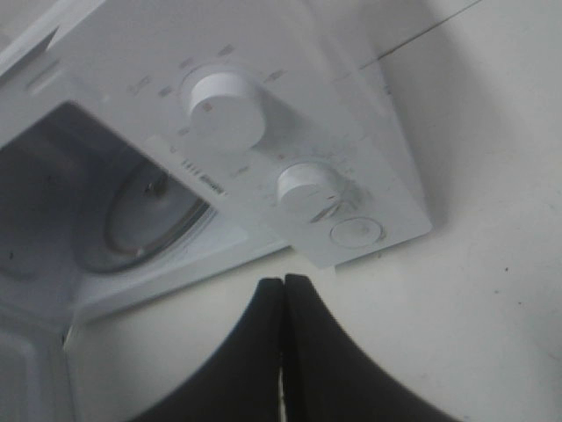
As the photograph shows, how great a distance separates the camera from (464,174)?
0.341 meters

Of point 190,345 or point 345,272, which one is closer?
point 345,272

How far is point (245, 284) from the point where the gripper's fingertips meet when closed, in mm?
290

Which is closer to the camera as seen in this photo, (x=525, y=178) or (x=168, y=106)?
(x=168, y=106)

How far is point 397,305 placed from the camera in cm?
31.1

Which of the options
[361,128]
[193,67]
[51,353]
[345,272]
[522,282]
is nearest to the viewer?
[193,67]

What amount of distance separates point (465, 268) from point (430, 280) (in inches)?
0.97

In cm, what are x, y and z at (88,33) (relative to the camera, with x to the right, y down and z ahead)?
(-8.6, -7.1, 19.7)

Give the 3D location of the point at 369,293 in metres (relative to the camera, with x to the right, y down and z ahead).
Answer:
(0.066, 0.074, 0.329)

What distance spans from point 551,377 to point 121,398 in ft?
1.153

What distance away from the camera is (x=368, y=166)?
0.258 m

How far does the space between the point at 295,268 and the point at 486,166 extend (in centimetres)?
17.3

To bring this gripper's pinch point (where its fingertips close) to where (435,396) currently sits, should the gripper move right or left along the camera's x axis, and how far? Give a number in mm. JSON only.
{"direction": "right", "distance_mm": 92}

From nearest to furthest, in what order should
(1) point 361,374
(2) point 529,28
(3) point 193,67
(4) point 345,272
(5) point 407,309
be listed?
(1) point 361,374 → (3) point 193,67 → (5) point 407,309 → (4) point 345,272 → (2) point 529,28

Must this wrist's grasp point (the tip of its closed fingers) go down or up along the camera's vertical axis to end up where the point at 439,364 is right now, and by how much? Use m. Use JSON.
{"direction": "down", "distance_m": 0.074}

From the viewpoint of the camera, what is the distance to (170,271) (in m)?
0.381

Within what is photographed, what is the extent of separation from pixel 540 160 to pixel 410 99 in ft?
0.463

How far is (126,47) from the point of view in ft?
0.660

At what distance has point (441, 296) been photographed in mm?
297

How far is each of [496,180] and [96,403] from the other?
16.05 inches

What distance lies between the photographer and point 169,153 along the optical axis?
250 millimetres

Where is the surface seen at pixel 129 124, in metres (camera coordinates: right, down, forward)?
(-0.081, -0.037, 0.234)

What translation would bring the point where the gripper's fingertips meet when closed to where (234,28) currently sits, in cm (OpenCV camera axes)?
(-2.1, -10.5, 7.4)

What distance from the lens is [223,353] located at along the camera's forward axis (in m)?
0.080

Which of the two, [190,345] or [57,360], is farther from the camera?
[57,360]

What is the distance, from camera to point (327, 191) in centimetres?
24.9

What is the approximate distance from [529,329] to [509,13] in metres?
0.299
